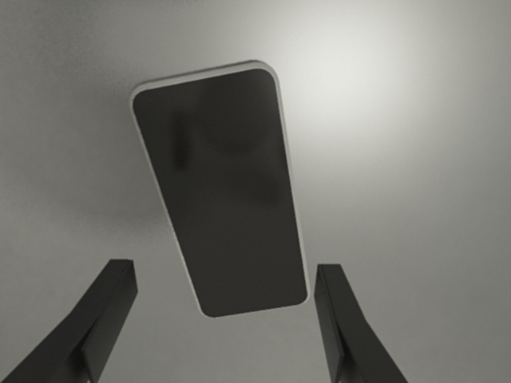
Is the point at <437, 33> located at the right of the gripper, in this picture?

yes

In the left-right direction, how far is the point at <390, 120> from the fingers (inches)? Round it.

Estimate: 3 in right.

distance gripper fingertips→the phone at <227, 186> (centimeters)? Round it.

Approximately 6 cm.

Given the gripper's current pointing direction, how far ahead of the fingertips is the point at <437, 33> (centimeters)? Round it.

7 cm forward.

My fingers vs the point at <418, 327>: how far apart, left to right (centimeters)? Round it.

I'd say 12 cm right.

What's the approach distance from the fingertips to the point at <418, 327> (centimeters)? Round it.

That'd be 7 cm.

